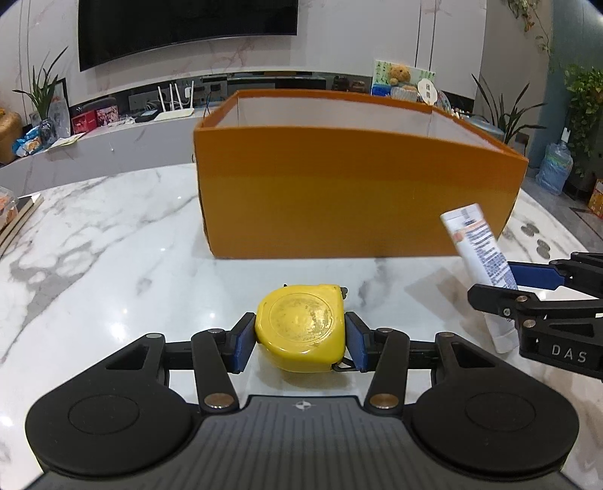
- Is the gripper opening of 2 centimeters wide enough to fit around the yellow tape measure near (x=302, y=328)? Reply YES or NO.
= NO.
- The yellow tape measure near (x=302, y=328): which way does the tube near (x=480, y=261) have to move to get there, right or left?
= left
